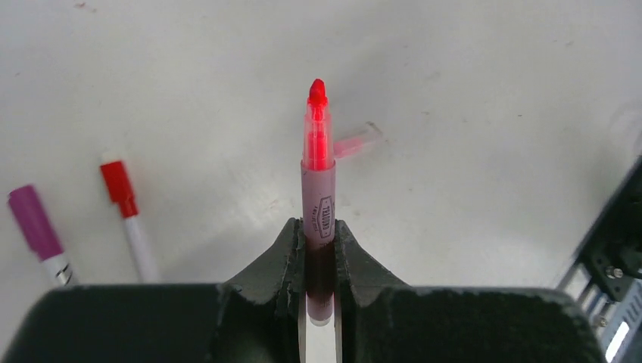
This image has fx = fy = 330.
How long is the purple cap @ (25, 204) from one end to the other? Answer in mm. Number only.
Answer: 41
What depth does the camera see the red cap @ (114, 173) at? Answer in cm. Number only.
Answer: 19.0
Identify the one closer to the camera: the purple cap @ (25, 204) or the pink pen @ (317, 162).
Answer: pink pen
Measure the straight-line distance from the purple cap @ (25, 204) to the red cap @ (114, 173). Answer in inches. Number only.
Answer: 1.8
